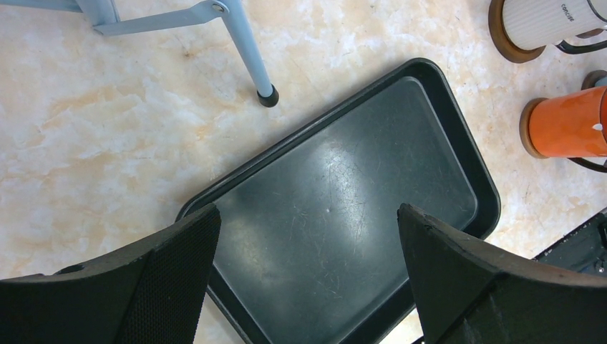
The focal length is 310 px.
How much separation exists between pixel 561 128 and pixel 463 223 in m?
0.175

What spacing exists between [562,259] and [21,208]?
2.209 feet

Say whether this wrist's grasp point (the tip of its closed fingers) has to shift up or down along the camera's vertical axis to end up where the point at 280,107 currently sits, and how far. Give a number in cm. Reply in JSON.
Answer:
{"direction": "up", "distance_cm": 8.5}

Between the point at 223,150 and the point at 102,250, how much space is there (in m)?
0.134

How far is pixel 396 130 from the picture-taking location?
0.367 metres

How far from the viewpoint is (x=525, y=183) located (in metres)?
0.447

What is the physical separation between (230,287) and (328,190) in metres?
0.138

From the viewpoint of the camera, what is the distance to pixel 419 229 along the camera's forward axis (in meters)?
0.120

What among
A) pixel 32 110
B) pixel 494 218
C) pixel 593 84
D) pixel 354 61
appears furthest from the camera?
pixel 593 84

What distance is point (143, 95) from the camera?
0.273m

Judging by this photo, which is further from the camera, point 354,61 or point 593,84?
point 593,84

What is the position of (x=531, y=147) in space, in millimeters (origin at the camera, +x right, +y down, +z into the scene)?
(320, -34, 439)

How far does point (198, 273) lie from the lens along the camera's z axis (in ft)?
0.393

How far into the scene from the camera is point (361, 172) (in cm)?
35.0

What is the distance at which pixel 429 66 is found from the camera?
0.356 metres

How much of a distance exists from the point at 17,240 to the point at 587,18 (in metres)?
0.591

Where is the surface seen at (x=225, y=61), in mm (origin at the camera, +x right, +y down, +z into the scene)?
(-81, -107, 297)

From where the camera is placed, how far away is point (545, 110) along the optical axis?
1.376 feet

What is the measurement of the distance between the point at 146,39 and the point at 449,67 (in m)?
0.349

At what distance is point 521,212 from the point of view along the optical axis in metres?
0.445

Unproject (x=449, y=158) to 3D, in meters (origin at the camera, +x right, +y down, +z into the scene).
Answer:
(0.182, -0.017, 0.396)

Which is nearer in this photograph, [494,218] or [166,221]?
[166,221]

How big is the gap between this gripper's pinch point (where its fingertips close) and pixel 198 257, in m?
0.054

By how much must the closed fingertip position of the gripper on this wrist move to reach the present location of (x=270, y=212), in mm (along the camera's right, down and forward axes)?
(-38, 22, 164)

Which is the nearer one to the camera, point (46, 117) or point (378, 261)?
point (46, 117)

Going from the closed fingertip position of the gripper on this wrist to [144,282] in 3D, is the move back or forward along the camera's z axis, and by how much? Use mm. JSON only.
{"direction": "back", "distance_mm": 68}

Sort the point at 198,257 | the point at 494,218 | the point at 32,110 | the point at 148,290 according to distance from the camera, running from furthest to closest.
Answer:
the point at 494,218, the point at 32,110, the point at 198,257, the point at 148,290
